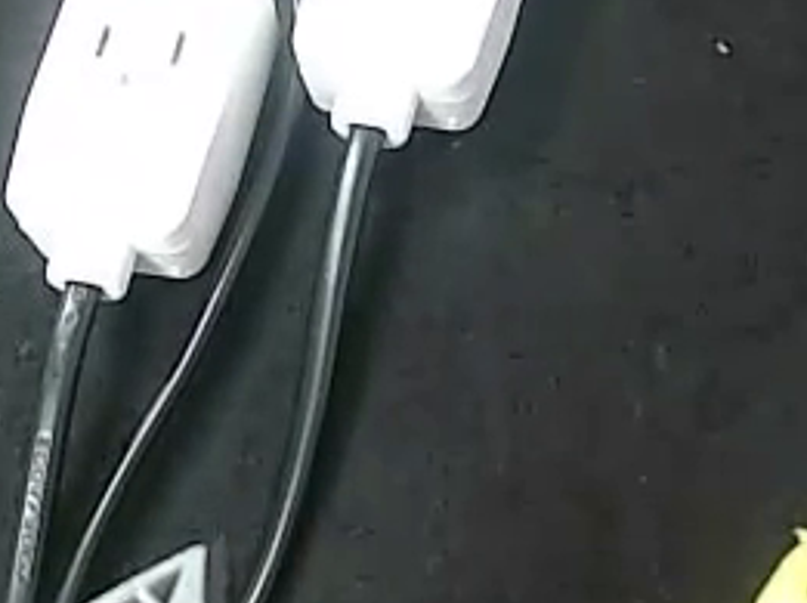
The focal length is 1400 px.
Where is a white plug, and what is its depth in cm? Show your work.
Location: (143, 106)
Edge pixels: (35, 83), (245, 145)
Apparent span = sqrt((245 - 35)^2 + (145 - 83)^2) = 219 px
Physical span: about 3.2 cm
Distance from the camera = focal length * physical span / apparent span = 1400 * 3.2 / 219 = 20.5 cm
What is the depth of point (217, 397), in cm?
20.1
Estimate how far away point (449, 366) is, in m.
0.20
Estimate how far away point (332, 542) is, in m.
0.19
